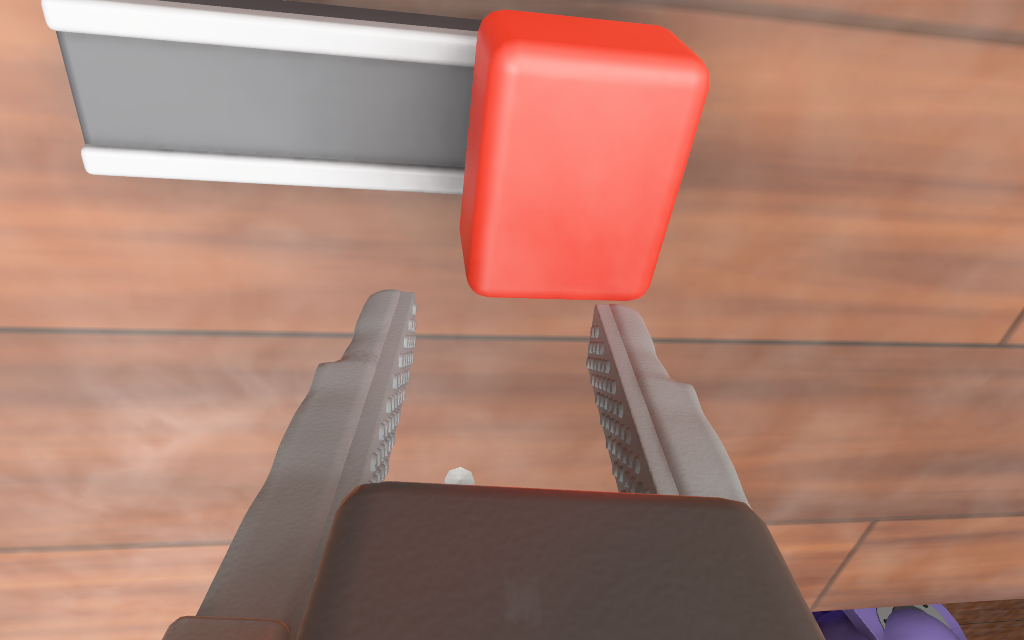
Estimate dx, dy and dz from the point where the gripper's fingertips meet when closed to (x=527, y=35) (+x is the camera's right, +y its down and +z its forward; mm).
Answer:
(5, -62, -24)

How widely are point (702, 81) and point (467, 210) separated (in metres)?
0.064

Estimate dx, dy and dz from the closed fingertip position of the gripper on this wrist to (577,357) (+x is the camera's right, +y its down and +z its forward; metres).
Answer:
(0.030, 0.014, 0.119)

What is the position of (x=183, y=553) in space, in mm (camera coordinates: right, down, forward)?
(-159, 113, 332)

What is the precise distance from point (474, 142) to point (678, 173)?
49 millimetres

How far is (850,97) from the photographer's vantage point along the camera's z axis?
23.1cm

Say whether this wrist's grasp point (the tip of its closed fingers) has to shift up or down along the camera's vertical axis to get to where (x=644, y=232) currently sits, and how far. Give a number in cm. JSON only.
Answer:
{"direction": "up", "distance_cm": 2.4}

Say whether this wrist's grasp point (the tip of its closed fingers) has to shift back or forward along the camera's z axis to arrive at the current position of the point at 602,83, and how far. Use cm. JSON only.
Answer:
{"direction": "back", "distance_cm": 2.4}

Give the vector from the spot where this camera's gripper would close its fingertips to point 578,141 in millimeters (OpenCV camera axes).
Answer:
(17, -42, -17)

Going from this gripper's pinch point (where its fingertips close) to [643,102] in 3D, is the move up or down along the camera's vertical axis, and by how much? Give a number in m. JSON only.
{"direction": "up", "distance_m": 0.049}

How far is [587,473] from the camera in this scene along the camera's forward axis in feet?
1.100

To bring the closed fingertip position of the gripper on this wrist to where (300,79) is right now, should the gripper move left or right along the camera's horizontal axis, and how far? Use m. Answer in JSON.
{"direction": "left", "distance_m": 0.053}

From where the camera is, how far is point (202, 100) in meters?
0.178

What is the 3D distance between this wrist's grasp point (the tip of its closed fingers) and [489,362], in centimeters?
11.5

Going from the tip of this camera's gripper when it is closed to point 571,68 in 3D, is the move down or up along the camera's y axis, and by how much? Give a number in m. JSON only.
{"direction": "up", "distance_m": 0.054}

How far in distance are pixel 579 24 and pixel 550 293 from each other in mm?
64

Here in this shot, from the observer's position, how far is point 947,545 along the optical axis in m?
0.424

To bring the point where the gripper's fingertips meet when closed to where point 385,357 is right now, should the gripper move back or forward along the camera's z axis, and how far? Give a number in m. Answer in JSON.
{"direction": "back", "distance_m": 0.036}

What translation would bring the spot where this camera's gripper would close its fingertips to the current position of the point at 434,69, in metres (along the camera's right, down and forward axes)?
(-0.018, -0.068, 0.012)

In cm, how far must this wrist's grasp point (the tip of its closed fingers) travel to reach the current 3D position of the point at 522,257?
1.8
